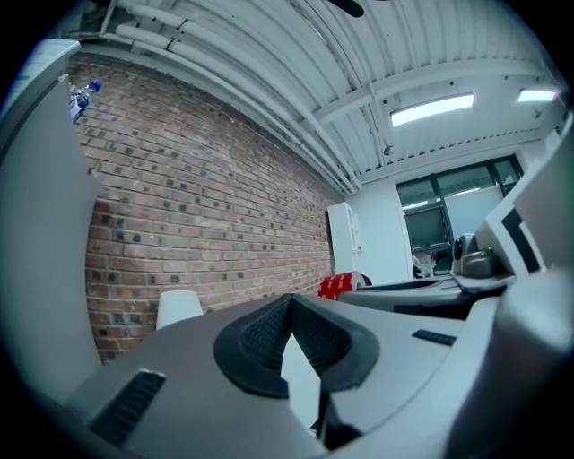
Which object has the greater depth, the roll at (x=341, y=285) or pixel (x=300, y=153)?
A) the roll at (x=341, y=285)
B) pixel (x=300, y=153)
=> B)
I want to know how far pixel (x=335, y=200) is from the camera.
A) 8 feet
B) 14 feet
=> A)
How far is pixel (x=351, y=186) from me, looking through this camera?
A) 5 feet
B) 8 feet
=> B)
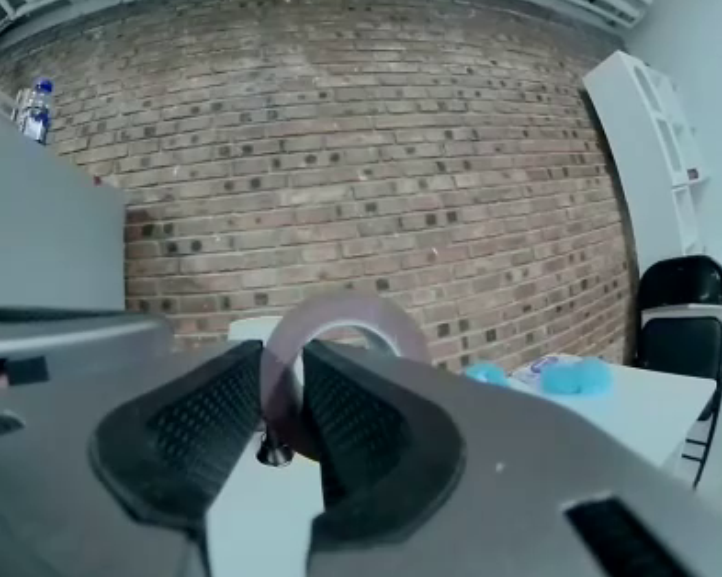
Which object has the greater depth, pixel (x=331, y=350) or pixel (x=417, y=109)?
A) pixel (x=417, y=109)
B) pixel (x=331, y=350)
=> A)
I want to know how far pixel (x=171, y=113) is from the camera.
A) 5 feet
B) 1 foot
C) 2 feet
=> C)
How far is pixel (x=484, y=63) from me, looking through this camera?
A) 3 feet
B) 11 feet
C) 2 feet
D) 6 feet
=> A)
